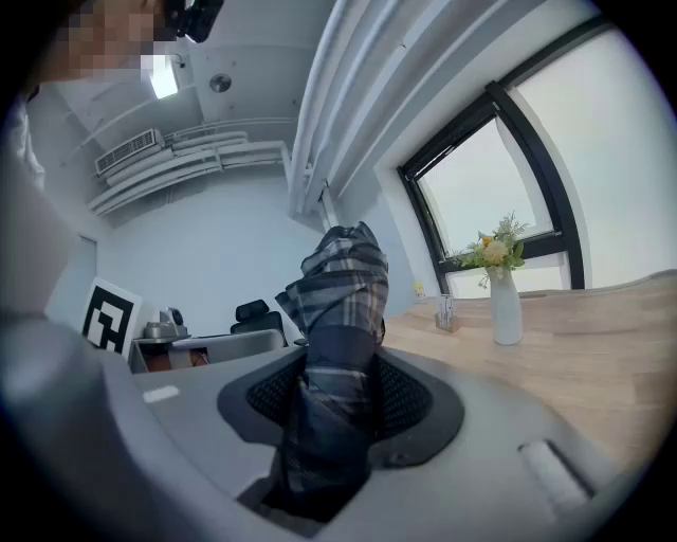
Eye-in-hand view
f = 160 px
(1) what depth is the spot at x=281, y=205 at
(1) 383.8 cm
(2) 193.3 cm
Solution: (2)
(2) Say the depth of the spot at x=267, y=253.
(1) 177.9 cm
(2) 307.5 cm
Solution: (1)
(3) Given the spot at x=328, y=386 and the spot at x=387, y=228, return the one closer to the camera.
(1) the spot at x=387, y=228
(2) the spot at x=328, y=386
Solution: (2)
(4) Which of these two is further from the camera: the spot at x=319, y=181, the spot at x=332, y=133?
(1) the spot at x=332, y=133
(2) the spot at x=319, y=181
Solution: (2)
(5) Give the 3D distance separating the spot at x=387, y=228 and the spot at x=328, y=386.
(1) 120.6 cm
(2) 85.0 cm
Solution: (1)
(6) The spot at x=459, y=312: less than 31 cm from camera?
(1) No
(2) Yes
Solution: (1)
